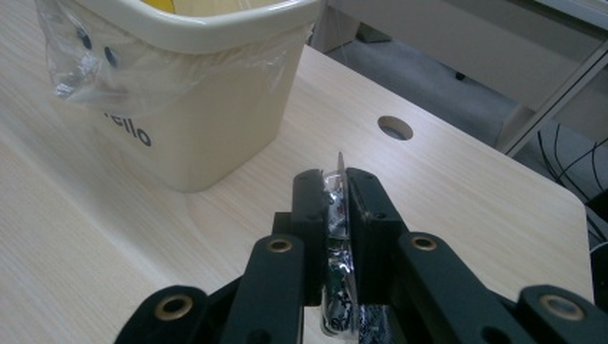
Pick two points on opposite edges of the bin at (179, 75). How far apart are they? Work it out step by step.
Actual size: about 16.9 cm
Edges: (58, 96), (287, 96)
Apparent size = 287 - 58 = 229 px
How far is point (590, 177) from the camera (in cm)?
166.5
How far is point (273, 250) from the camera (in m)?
0.070
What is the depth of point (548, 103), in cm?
130.8
